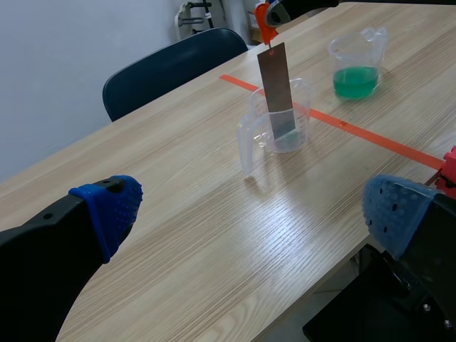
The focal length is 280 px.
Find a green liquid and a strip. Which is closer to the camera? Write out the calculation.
Green liquid: at (355, 82), depth: about 48.2 cm
Strip: at (434, 163), depth: about 35.9 cm
Depths: 35.9 < 48.2
Closer: strip
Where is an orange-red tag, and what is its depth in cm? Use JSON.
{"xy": [268, 32], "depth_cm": 35.0}
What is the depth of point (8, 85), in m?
0.747
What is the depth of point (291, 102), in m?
0.410
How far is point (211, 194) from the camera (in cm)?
42.2
